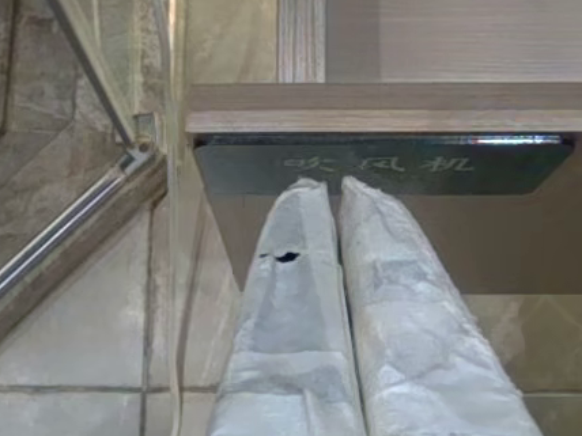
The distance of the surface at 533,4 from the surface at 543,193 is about 0.194 m.
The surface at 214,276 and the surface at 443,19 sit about 0.274 m from each other.
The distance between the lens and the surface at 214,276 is 0.608 m.
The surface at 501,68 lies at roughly 0.392 m from the camera.
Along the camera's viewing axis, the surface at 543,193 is 0.232 m out.
